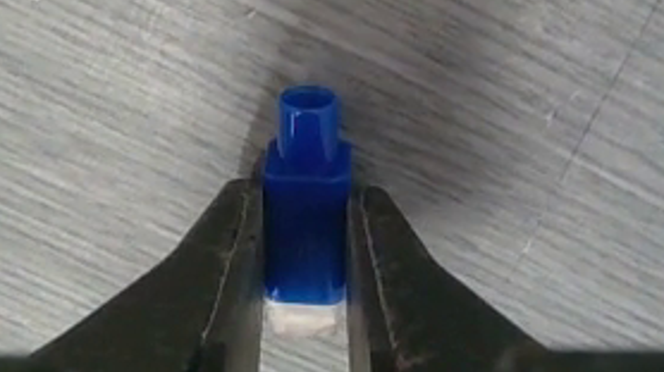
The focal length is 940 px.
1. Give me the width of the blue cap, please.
Around 0.012 m.
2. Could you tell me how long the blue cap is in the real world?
Around 0.032 m.
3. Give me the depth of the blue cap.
Around 0.138 m.
